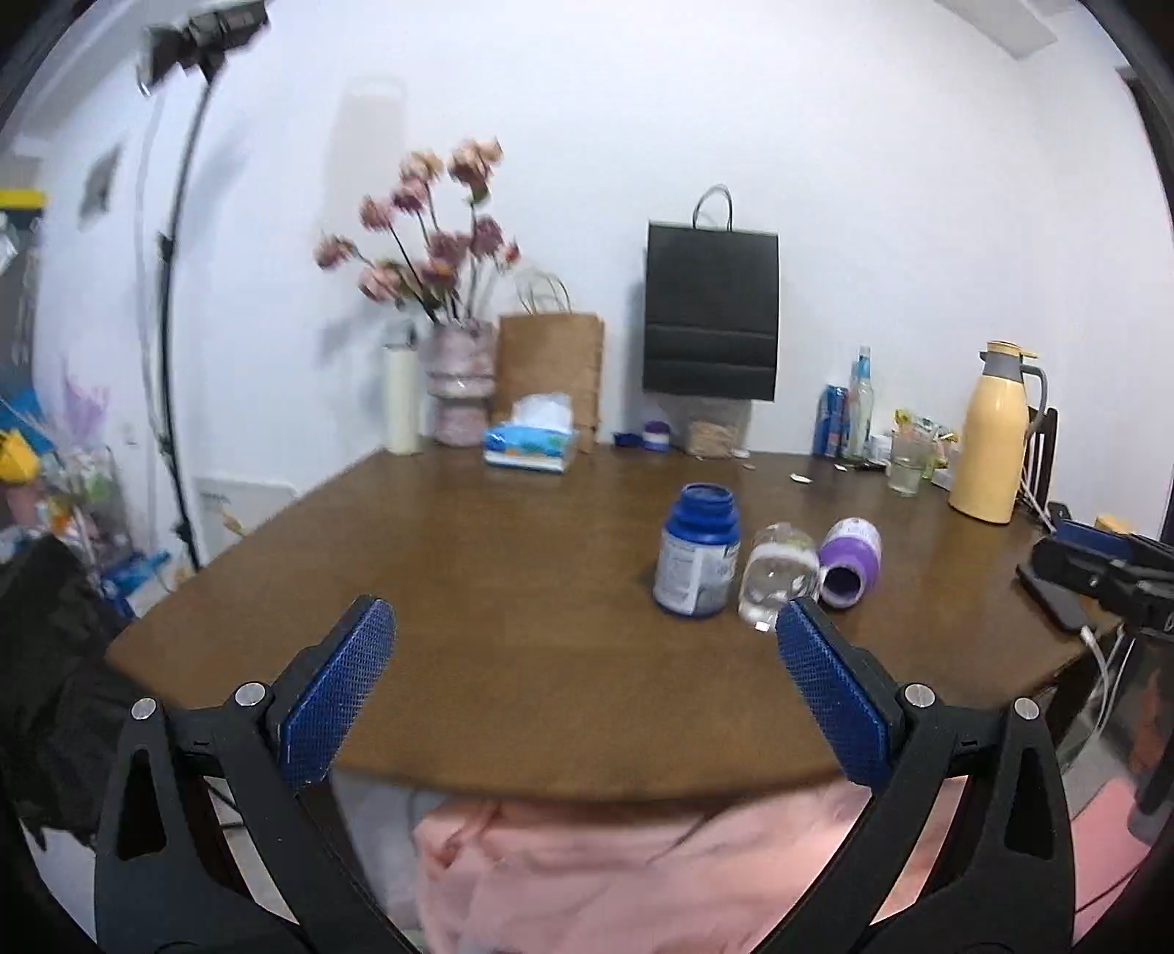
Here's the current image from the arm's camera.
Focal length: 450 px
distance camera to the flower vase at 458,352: 80 centimeters
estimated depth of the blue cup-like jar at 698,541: 33 centimeters
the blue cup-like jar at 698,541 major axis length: 11 centimeters
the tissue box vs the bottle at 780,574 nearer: The bottle
